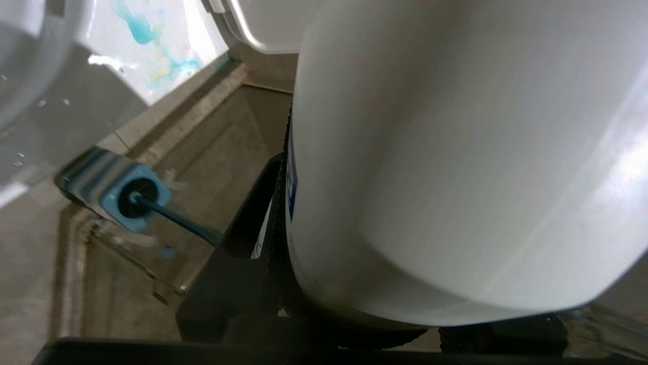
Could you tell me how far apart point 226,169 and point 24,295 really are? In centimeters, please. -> Approximately 48.4 centimeters.
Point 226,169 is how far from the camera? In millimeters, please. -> Approximately 899 millimeters.
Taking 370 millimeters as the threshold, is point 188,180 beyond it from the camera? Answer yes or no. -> Yes.
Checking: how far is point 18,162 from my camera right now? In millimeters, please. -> Approximately 239 millimeters.
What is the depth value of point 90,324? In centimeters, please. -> Approximately 68.6 centimeters.
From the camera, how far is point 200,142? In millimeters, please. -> Approximately 804 millimeters.
